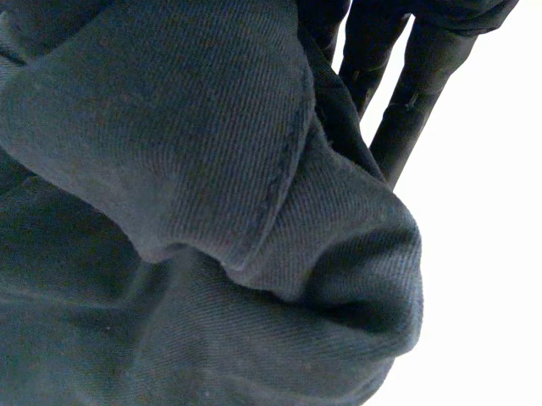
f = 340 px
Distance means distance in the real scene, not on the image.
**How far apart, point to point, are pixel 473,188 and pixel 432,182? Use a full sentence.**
As the crow flies, pixel 473,188 to pixel 432,182 is 7.5 cm.

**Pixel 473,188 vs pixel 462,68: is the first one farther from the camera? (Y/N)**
N

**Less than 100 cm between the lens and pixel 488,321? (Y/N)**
Y

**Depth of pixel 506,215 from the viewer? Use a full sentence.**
In camera coordinates, pixel 506,215 has a depth of 56.7 cm.

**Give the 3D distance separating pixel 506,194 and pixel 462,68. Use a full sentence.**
The distance of pixel 506,194 from pixel 462,68 is about 27.1 cm.

